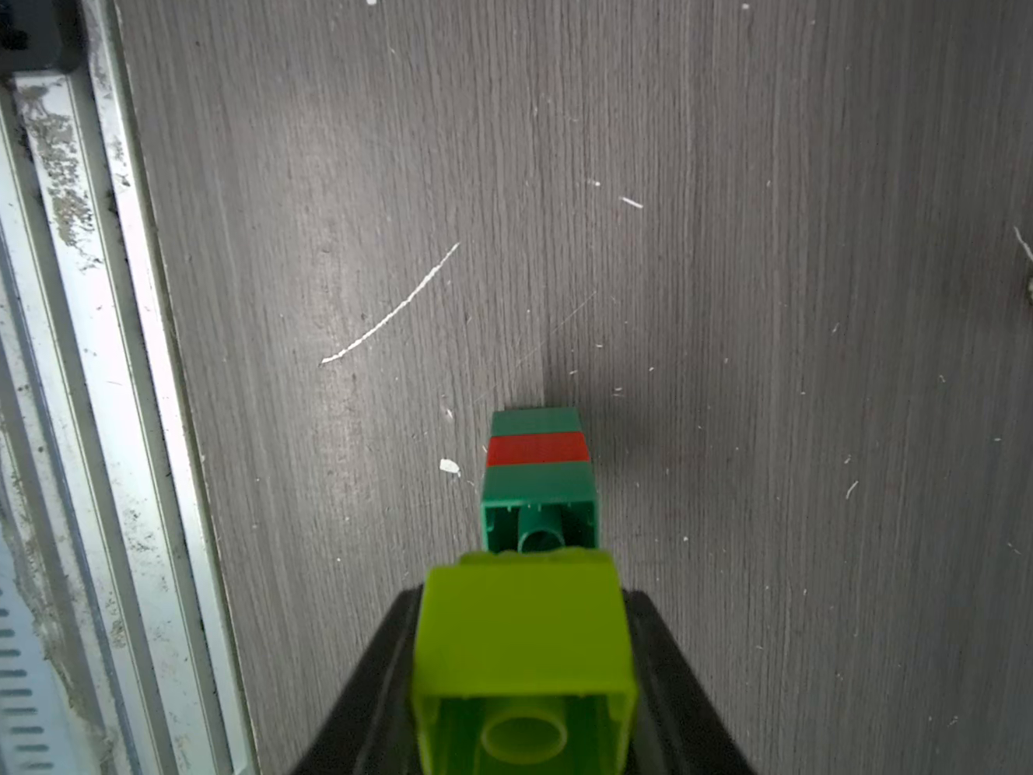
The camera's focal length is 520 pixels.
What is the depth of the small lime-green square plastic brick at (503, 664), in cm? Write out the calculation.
True size ≈ 3.3 cm
Opposite edges: (413, 664), (632, 664)
Apparent size = 632 − 413 = 219 px
Distance = focal length × true size / apparent size = 520 × 3.3 / 219 = 7.8 cm
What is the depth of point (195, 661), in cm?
26.7
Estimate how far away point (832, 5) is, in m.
0.204
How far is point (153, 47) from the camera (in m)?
0.205
